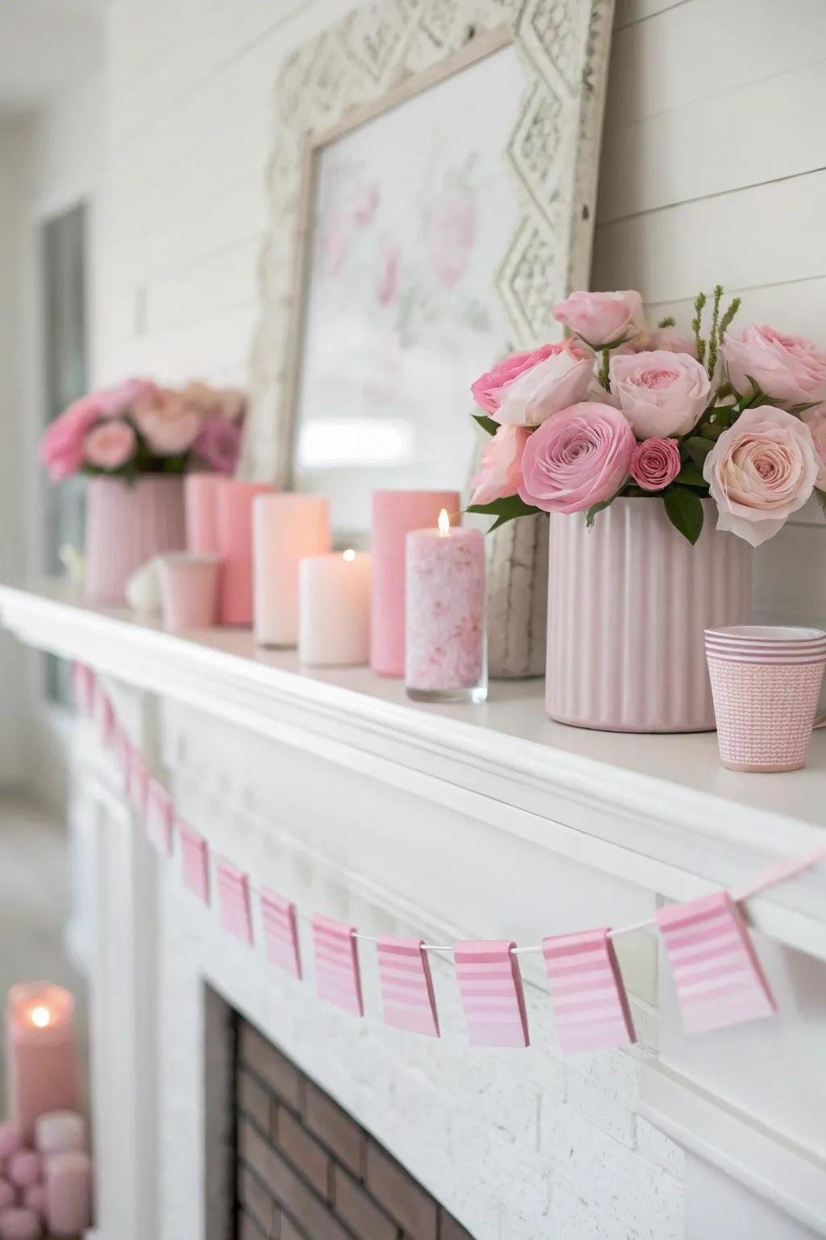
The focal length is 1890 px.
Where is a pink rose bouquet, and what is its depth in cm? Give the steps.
Position in the image: (145, 430)
Opposite edges: (41, 443), (242, 421)
Size in the image = √((242 - 41)² + (443 - 421)²) = 202 px
Actual size ≈ 22.1 cm
Distance from the camera = focal length · actual size / size in the image = 1890 · 22.1 / 202 = 206.8 cm
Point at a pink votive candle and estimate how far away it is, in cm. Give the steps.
Position in the image: (444, 615)
Opposite edges: (444, 511), (447, 700)
Size in the image = √((447 - 444)² + (700 - 511)²) = 189 px
Actual size ≈ 13.8 cm
Distance from the camera = focal length · actual size / size in the image = 1890 · 13.8 / 189 = 138.0 cm
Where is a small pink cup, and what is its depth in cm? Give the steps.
Position in the image: (189, 592)
Opposite edges: (189, 553), (189, 631)
Size in the image = 631 - 553 = 78 px
Actual size ≈ 7.3 cm
Distance from the camera = focal length · actual size / size in the image = 1890 · 7.3 / 78 = 176.9 cm
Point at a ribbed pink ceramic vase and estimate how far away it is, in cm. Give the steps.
Position in the image: (639, 617)
Opposite edges: (604, 729), (661, 504)
Size in the image = √((661 - 604)² + (729 - 504)²) = 232 px
Actual size ≈ 15.7 cm
Distance from the camera = focal length · actual size / size in the image = 1890 · 15.7 / 232 = 127.9 cm
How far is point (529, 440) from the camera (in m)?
1.263
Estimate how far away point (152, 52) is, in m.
2.392
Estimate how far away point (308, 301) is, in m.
1.844
